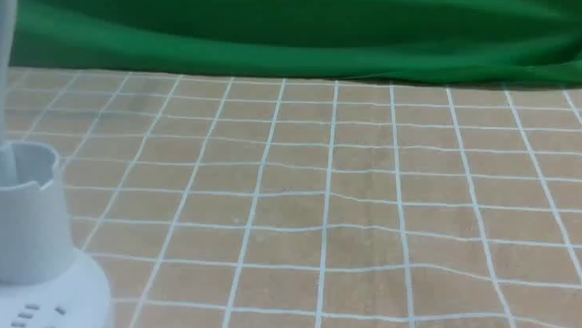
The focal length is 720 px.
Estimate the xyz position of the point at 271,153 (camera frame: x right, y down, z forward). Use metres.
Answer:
(-0.014, -0.008, 0.545)

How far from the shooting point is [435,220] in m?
0.47

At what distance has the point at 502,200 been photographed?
19.24 inches

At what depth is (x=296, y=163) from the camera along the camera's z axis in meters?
0.53

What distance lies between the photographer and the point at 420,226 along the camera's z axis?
1.505ft

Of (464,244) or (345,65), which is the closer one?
(464,244)

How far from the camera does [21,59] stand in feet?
2.25

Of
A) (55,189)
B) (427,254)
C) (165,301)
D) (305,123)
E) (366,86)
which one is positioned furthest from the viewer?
(366,86)

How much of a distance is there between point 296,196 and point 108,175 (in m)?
0.14

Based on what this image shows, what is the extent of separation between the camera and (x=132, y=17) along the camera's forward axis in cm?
66.2

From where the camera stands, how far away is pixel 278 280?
41.0cm

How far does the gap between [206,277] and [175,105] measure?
24.1cm

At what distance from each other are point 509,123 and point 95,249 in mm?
341

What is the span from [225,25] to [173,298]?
1.077 ft

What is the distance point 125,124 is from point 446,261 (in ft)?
0.96

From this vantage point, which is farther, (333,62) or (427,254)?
(333,62)

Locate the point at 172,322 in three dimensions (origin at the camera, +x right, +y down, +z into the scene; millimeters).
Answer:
(-63, 85, 377)

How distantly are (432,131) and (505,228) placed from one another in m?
0.14

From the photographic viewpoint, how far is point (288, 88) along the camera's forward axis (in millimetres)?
649

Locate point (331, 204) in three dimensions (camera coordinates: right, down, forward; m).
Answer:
(0.027, 0.027, 0.481)

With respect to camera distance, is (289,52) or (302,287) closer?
(302,287)

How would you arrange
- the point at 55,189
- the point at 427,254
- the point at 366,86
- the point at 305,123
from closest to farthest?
the point at 55,189 < the point at 427,254 < the point at 305,123 < the point at 366,86

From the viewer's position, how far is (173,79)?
0.67 meters
